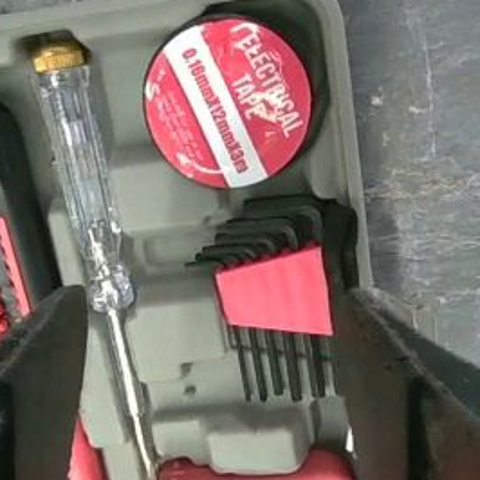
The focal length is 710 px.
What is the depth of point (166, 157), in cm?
18.0
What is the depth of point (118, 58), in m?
0.18
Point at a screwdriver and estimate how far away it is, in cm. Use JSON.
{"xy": [62, 60], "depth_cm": 17.8}
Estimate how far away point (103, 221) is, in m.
0.19
